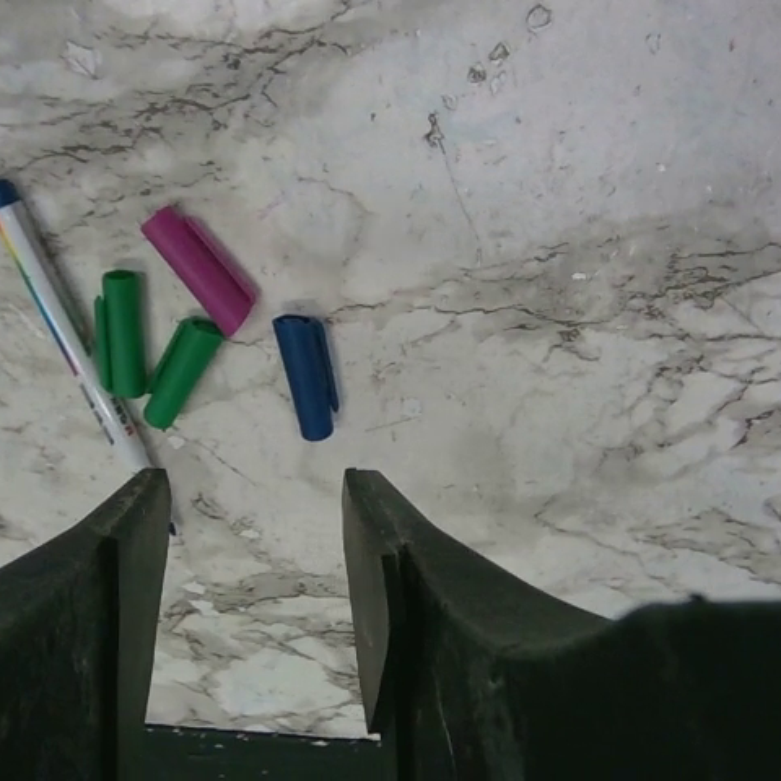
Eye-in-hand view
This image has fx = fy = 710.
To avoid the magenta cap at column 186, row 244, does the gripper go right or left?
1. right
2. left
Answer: 1
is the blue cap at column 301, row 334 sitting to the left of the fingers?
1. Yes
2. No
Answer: 2
